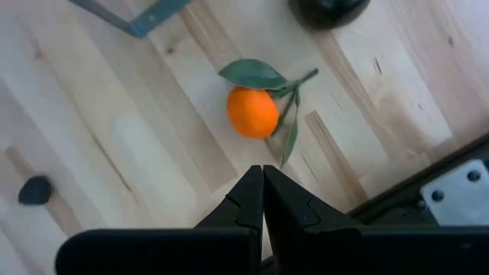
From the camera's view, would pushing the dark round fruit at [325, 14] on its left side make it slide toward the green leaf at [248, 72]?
no
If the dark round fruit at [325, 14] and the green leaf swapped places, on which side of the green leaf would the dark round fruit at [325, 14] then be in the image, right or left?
left
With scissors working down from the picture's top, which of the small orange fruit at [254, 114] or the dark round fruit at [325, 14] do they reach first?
the dark round fruit
